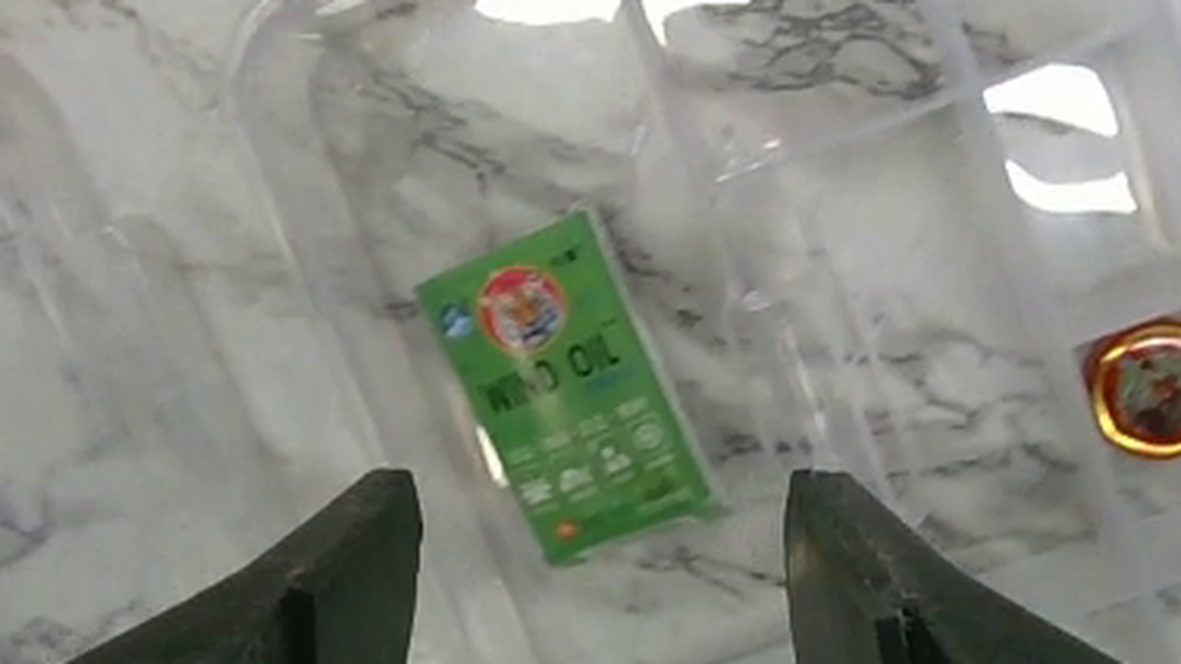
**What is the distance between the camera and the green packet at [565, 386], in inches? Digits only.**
8.4

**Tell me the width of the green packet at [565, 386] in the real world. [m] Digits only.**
0.033

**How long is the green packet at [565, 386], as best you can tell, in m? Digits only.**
0.056

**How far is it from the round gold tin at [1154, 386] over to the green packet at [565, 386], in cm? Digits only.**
10.6

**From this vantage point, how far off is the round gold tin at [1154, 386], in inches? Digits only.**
8.7

